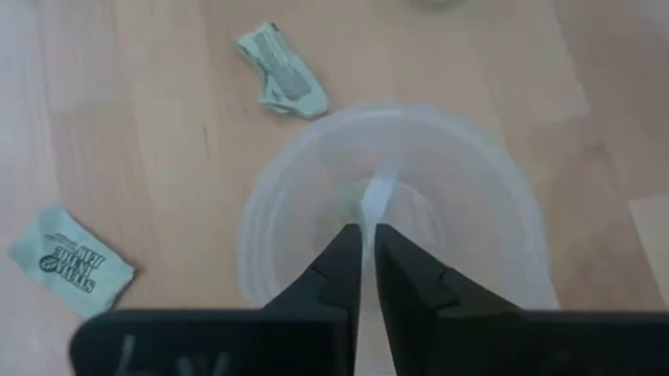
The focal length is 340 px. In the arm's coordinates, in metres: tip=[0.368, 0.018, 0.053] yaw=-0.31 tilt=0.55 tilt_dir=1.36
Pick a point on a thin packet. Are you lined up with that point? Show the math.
Thin packet: pixel (378, 196)
Going straight down, the gripper lands at: (364, 247)
Gap right in the image: about 0.005 m
Gap up in the image: about 0.020 m
Image right, in the arm's axes = (cos(yaw), sin(yaw)) = (cos(-0.31), sin(-0.31)) = (0.952, -0.305)
Image up, in the arm's axes = (-sin(yaw), cos(yaw)) = (0.305, 0.952)
Move = gap right * image right + gap up * image up = 0.005 * (0.952, -0.305) + 0.020 * (0.305, 0.952) = (0.011, 0.018) m
Goal = tip + move = (0.368, 0.018) + (0.011, 0.018) = (0.379, 0.036) m
Distance to move = sqrt(0.011^2 + 0.018^2) = 0.021 m
Lined up (within 0.02 m)? 0.021 >= 0.02, so no
